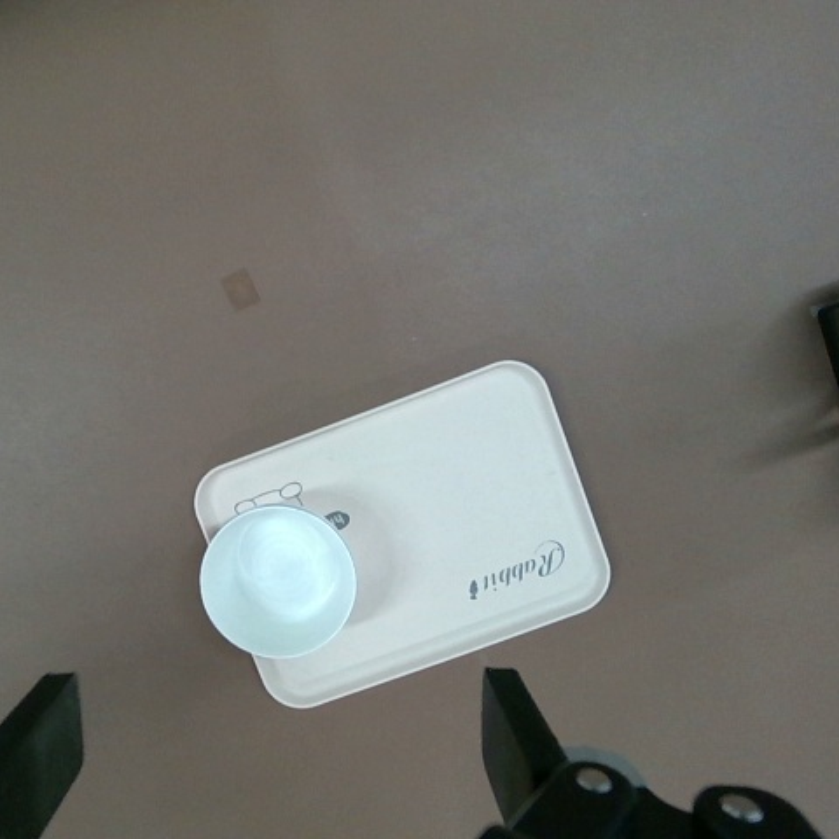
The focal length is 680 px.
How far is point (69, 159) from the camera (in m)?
0.550
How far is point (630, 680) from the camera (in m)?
0.569
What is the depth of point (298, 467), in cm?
56.3
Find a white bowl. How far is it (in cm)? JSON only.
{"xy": [277, 567], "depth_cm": 55.3}
